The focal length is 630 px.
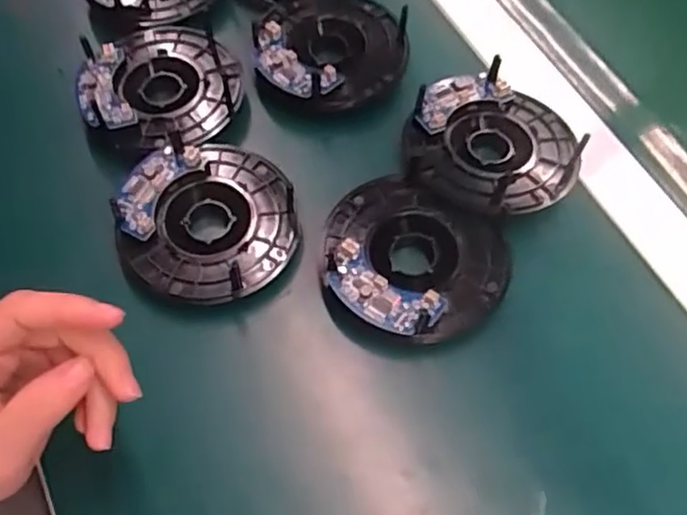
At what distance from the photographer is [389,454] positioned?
1.029ft

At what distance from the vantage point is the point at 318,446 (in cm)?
31.6

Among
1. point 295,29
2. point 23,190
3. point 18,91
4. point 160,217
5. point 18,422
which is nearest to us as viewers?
point 18,422

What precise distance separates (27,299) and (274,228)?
6.14 inches

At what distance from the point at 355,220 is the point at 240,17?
0.606 feet

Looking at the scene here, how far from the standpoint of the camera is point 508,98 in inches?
16.15

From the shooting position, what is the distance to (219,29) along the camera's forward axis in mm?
437

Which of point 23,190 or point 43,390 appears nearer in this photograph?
point 43,390

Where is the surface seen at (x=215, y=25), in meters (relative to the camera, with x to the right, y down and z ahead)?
(-0.088, -0.157, 0.437)

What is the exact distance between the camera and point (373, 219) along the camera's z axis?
362 mm

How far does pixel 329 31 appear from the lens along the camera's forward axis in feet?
1.424

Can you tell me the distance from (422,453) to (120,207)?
8.21 inches

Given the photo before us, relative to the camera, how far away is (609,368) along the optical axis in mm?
338

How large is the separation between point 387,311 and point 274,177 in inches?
4.26

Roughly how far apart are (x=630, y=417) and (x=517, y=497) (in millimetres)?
75

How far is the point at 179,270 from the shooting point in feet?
1.118

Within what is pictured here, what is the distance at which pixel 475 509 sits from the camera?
0.987 ft

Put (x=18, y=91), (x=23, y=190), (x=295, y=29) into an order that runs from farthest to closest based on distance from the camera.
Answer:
(x=23, y=190) → (x=18, y=91) → (x=295, y=29)

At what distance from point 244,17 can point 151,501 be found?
0.320 m

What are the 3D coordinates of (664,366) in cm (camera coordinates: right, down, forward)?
(16.7, 5.8, 34.1)

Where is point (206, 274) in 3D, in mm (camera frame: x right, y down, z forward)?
(-76, 9, 340)

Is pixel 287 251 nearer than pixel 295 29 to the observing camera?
Yes
